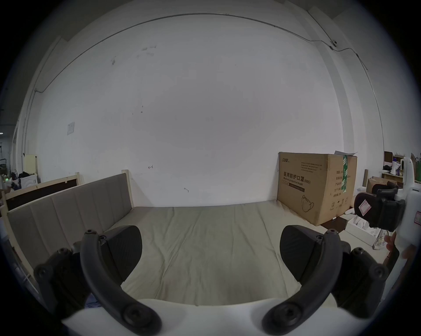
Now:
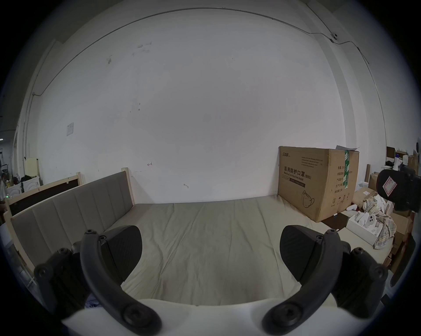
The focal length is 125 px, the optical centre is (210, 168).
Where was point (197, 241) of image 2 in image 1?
[198, 244]
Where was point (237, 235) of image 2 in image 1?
[238, 238]
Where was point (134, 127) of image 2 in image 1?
[136, 129]
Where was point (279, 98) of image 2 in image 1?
[279, 105]
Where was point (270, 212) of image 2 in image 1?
[270, 217]
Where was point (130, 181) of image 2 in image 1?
[130, 183]
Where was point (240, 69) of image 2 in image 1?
[242, 76]
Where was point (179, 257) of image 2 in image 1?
[181, 260]
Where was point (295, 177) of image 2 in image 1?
[294, 182]
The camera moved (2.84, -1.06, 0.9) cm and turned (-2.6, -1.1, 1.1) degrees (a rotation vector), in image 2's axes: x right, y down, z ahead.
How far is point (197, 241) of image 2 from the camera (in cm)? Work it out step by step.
In image 1: (198, 244)
Lens distortion: too large to triangulate
Depth ≈ 61.1 cm
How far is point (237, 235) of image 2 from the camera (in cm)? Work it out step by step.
In image 1: (238, 238)
Lens distortion: too large to triangulate
Depth ≈ 64.6 cm
